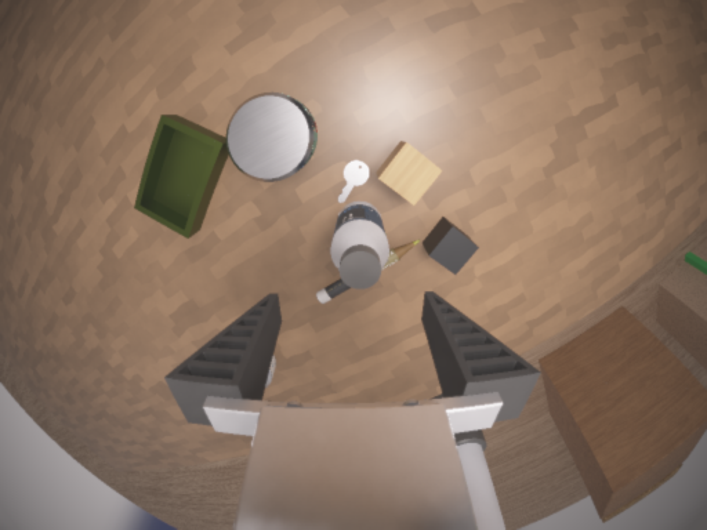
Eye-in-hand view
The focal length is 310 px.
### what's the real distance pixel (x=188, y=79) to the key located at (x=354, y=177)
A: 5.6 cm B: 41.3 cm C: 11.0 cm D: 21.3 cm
D

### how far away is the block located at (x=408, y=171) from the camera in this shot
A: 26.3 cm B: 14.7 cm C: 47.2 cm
A

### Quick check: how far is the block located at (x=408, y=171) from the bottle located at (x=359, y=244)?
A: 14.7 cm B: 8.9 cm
B

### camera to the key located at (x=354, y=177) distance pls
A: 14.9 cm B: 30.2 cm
B

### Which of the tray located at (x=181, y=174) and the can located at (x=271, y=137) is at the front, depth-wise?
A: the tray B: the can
B

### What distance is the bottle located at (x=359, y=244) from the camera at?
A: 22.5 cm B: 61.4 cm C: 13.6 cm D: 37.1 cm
A

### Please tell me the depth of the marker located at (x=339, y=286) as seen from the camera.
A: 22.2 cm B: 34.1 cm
B

